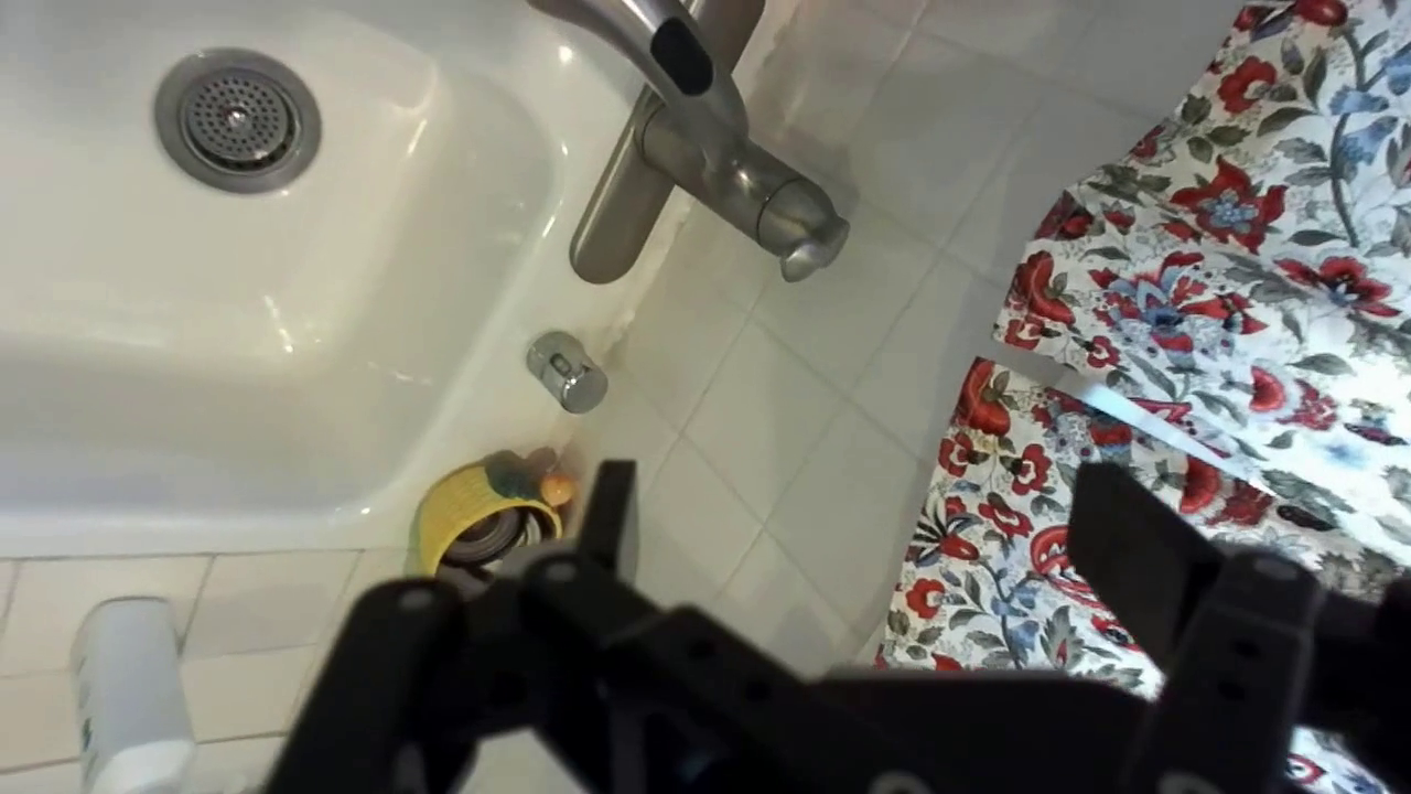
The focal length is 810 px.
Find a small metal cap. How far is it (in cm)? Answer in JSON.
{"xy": [570, 373], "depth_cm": 62.6}
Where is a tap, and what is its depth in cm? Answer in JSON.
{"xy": [717, 178], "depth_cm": 51.1}
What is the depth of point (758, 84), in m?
0.623
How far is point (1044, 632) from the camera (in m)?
0.391
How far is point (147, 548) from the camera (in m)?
0.576
